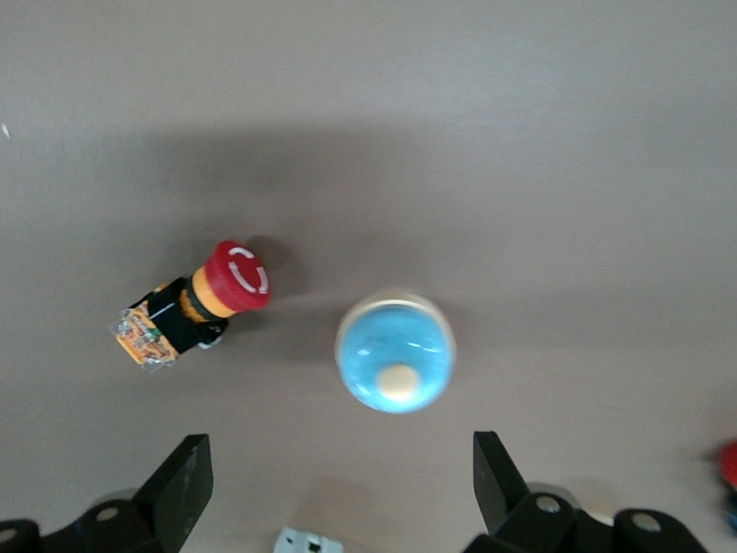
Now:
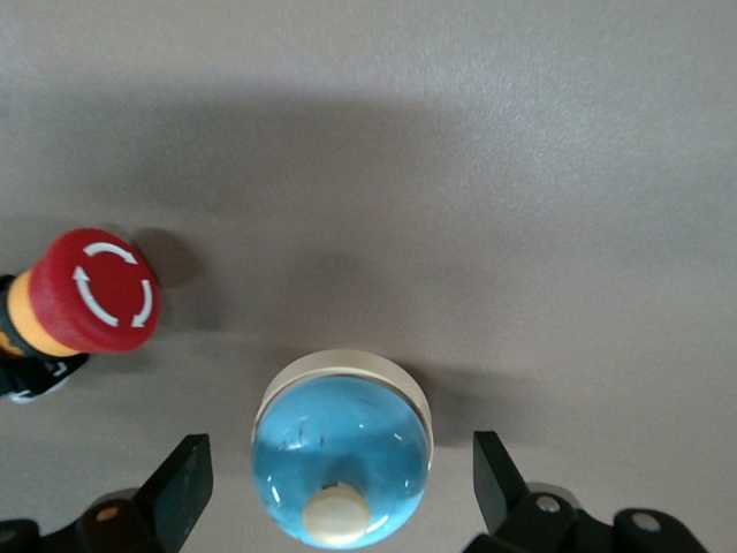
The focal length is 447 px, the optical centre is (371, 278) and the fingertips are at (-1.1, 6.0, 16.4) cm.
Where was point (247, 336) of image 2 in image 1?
[324, 294]
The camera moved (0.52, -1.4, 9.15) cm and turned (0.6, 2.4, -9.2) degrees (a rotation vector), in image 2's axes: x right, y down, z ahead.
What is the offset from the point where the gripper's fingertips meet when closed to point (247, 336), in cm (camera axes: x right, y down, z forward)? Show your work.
In image 1: (324, 294)
Lens distortion: small
Without the rotation = (324, 294) rotated by (-0.6, -2.4, 9.2) degrees = (303, 289)
Parallax in x = 303 - 247 = 56 px
Pixels from centre = 303 - 371 = -68 px
Depth = (focal length · move right - pixels from centre · move ahead) / parallax = (447 · 0.52 - (-68) · 9.15) / 56 = (232.44 - (-622.2)) / 56 = 854.64 / 56 = 15.3 cm
Right of the camera = (x - centre x) · depth / focal length = (247 - 371) · 15.3 / 447 = -4.2 cm
Down from the camera = (y - centre y) · depth / focal length = (336 - 278) · 15.3 / 447 = 2.0 cm
From the fingertips = (right, down, depth) - fingertips = (-4.2, 2.0, 15.3) - (-1.1, 6.0, 16.4) = (-3.1, -4.0, -1.1) cm
If I closed now, would that point be between the fingertips? no
